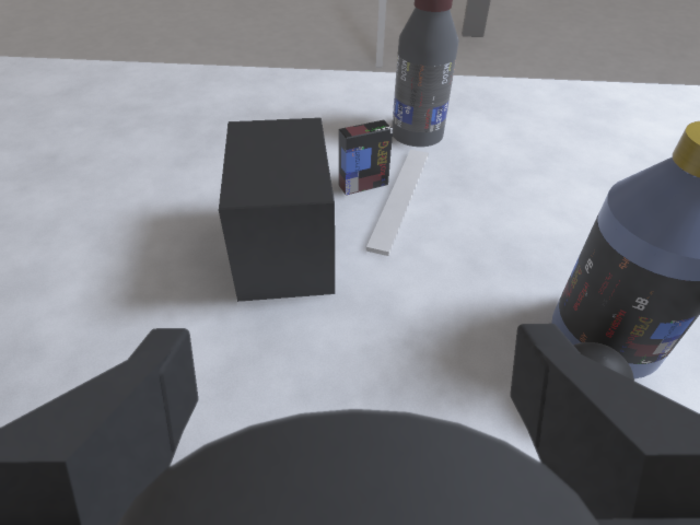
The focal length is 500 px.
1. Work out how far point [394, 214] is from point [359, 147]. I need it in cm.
5.8
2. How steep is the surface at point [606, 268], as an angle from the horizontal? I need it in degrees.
90
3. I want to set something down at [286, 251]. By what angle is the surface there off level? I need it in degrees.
90
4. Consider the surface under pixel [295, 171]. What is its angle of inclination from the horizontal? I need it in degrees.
0
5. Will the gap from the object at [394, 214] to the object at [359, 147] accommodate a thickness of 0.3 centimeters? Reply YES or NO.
YES
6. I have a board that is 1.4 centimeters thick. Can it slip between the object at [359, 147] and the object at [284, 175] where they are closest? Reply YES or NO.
YES
